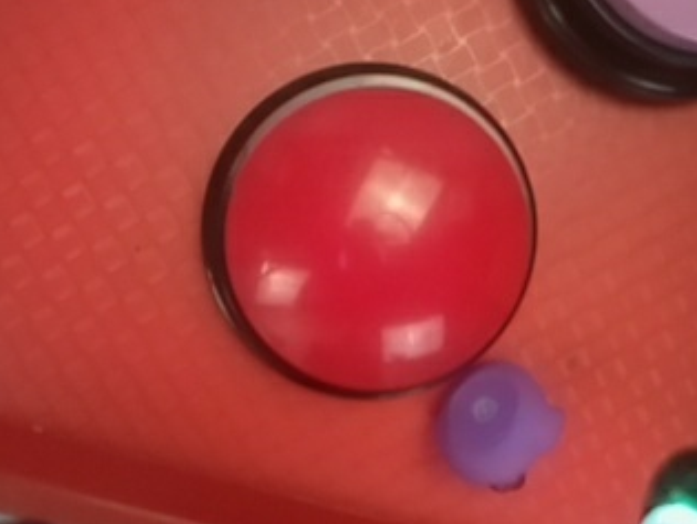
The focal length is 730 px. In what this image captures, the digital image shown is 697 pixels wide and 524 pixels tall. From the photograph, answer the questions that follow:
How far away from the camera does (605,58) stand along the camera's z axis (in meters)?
0.188

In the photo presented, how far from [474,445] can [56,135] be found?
13.6 cm

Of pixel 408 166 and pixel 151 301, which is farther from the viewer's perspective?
pixel 151 301

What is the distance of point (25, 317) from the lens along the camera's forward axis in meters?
0.198

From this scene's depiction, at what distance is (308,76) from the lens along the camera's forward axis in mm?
183

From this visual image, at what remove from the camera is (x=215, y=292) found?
0.627 feet

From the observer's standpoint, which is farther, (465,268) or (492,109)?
(492,109)

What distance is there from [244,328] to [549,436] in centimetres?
8.0

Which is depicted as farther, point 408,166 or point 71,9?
point 71,9

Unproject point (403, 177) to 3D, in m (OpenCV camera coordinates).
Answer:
(0.012, -0.019, 0.164)

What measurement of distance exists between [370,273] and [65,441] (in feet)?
0.335

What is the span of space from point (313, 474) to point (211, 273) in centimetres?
6.5

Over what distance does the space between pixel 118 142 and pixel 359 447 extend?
0.348ft

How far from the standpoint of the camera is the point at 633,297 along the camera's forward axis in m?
0.206

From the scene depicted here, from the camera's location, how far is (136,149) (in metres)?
0.197

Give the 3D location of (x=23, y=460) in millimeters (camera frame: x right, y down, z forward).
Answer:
(-88, 53, 194)

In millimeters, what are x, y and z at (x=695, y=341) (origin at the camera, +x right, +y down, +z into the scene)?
(102, 23, 208)

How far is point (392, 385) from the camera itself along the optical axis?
6.75 inches

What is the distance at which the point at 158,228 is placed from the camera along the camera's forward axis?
198 mm

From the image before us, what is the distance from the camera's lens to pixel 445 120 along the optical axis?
16.8cm
